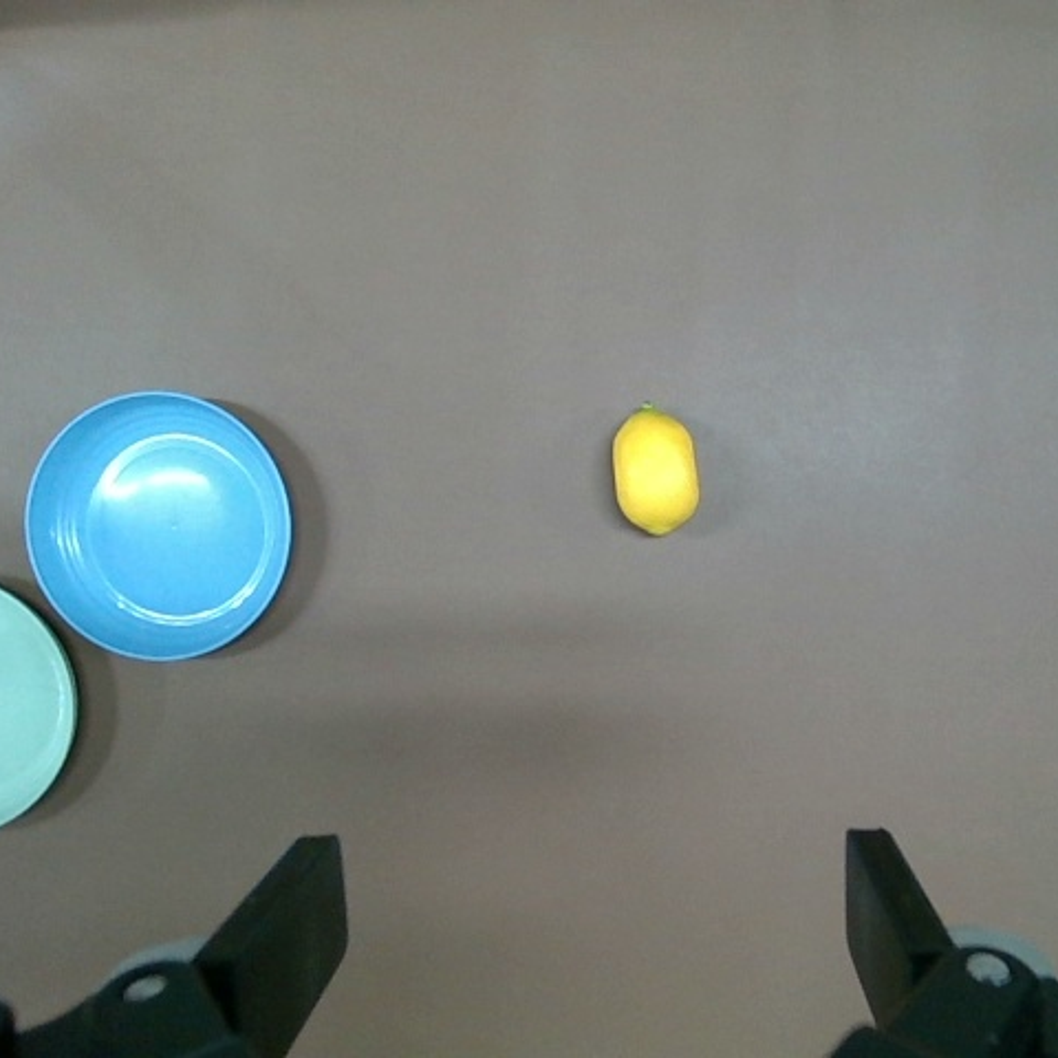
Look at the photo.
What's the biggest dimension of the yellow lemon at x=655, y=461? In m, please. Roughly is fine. approximately 0.09 meters
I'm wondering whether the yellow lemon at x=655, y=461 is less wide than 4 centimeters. no
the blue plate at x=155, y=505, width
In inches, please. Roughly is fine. approximately 8 inches
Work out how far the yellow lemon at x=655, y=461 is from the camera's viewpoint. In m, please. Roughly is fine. approximately 0.57 meters
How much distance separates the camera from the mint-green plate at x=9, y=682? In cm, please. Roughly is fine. approximately 65 centimeters
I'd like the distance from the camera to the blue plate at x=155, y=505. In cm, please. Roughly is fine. approximately 64 centimeters
